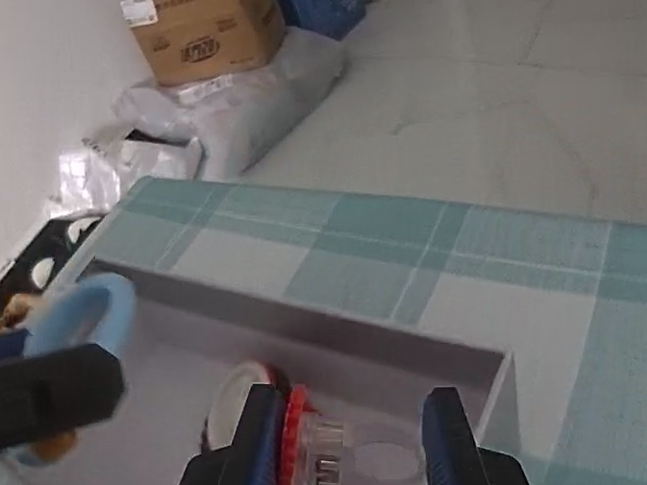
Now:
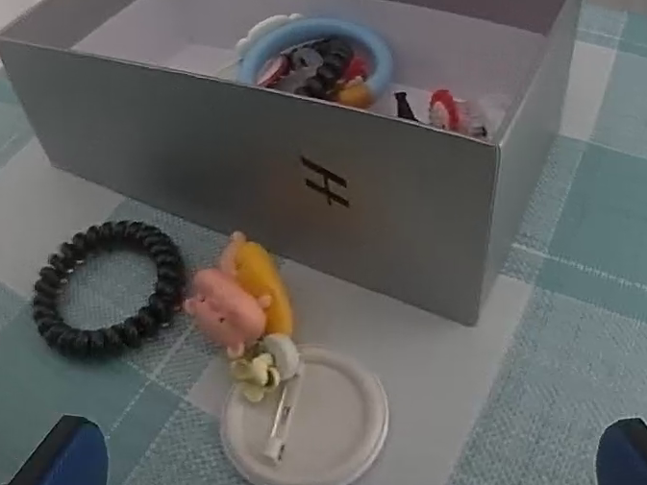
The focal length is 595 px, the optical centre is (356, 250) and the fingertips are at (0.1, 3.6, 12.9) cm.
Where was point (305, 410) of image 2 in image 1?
out of view
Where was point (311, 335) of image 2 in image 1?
out of view
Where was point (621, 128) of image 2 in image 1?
[591, 428]
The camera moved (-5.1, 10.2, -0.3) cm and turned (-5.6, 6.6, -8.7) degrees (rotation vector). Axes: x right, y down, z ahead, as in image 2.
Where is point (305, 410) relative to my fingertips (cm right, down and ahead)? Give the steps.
Match in image 1: out of view, so can't triangulate
Estimated depth ~ 14.4 cm
Right of the camera = (x - centre x) * depth / focal length = (305 - 356) * 14.4 / 595 = -1.2 cm
Down from the camera = (y - centre y) * depth / focal length = (410 - 250) * 14.4 / 595 = 3.9 cm
Offset = (right, down, depth) - fingertips = (-1.2, 3.9, 14.4) - (0.1, 3.6, 12.9) = (-1.3, 0.3, 1.5) cm
Is that point where the fingertips would close? maybe
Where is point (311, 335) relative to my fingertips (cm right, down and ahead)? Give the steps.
Match in image 1: out of view, so can't triangulate
Estimated depth ~ 16.1 cm
Right of the camera = (x - centre x) * depth / focal length = (311 - 356) * 16.1 / 595 = -1.2 cm
Down from the camera = (y - centre y) * depth / focal length = (335 - 250) * 16.1 / 595 = 2.3 cm
Offset = (right, down, depth) - fingertips = (-1.2, 2.3, 16.1) - (0.1, 3.6, 12.9) = (-1.3, -1.3, 3.2) cm
Is that point where the fingertips would close? no
